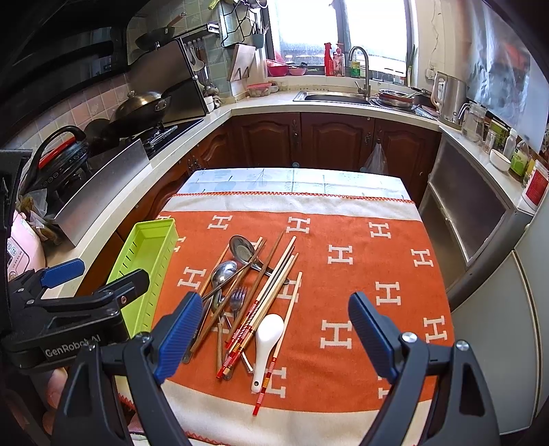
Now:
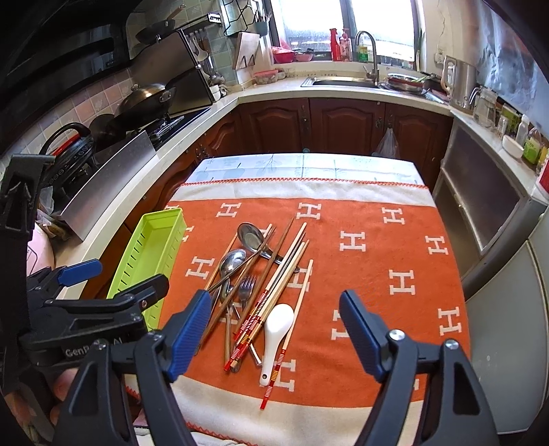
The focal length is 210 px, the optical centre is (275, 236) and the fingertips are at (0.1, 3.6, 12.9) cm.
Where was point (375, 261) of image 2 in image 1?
[362, 273]
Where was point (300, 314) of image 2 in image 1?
[290, 324]
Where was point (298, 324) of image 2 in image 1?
[288, 333]
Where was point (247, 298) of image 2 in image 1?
[238, 308]
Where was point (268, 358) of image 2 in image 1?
[260, 365]
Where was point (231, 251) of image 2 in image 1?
[222, 263]
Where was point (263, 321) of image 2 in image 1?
[254, 330]
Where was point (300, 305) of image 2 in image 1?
[289, 316]
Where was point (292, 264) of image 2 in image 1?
[282, 276]
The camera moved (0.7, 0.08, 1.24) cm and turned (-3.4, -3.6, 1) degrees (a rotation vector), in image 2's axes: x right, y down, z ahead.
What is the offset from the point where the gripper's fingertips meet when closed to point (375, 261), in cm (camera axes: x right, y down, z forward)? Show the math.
In image 1: (362, 273)
Lens distortion: small
Corrected for the turn = (362, 273) rotated by (3.4, 3.6, -1) degrees = (378, 259)
Disparity in x = 378 - 375 = 3 px, too small to triangulate
Depth by eye ≈ 31.8 cm
Right of the camera ≈ 16.7 cm
Down from the camera ≈ 4.1 cm
Offset = (right, down, depth) - fingertips = (16.7, 4.1, 31.8) - (0.1, 3.6, 12.9) = (16.6, 0.5, 18.9) cm
Would closing now pinch that exact spot? no
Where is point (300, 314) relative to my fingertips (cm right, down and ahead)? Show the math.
In image 1: (290, 324)
Lens distortion: small
Corrected for the turn = (290, 324) rotated by (3.4, 3.6, -1) degrees = (304, 310)
Disparity in x = 304 - 300 = 4 px, too small to triangulate
Depth by eye ≈ 28.4 cm
Right of the camera ≈ 3.7 cm
Down from the camera ≈ 11.1 cm
Offset = (right, down, depth) - fingertips = (3.7, 11.1, 28.4) - (0.1, 3.6, 12.9) = (3.6, 7.5, 15.5) cm
Would closing now pinch that exact spot? no
